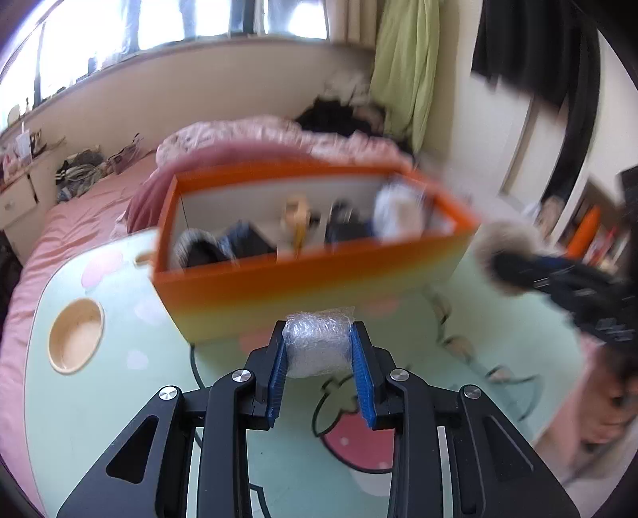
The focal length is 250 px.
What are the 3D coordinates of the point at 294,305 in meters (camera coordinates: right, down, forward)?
(-0.014, 0.025, 0.158)

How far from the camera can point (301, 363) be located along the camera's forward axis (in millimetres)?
110

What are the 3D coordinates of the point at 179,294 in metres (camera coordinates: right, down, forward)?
(-0.074, 0.015, 0.117)

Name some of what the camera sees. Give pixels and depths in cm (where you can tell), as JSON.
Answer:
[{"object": "clear bubble-wrap wad", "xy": [318, 346]}, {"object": "orange rectangular box", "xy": [303, 279], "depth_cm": 14.1}]

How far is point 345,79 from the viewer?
108.9cm

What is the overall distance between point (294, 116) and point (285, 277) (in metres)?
1.395

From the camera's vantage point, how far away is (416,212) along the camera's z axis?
0.652ft

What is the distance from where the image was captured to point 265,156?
11.88 inches

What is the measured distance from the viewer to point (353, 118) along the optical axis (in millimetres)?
1064

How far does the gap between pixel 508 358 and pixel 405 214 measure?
165 millimetres

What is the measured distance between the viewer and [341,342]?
0.109 m

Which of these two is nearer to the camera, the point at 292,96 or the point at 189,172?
the point at 189,172

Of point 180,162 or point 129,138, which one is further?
point 129,138

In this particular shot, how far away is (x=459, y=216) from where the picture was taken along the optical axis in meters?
0.195

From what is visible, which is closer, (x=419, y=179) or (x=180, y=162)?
(x=419, y=179)

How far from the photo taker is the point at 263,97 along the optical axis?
108.0 centimetres

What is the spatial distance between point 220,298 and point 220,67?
52.80 inches

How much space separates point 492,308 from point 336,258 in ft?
0.625
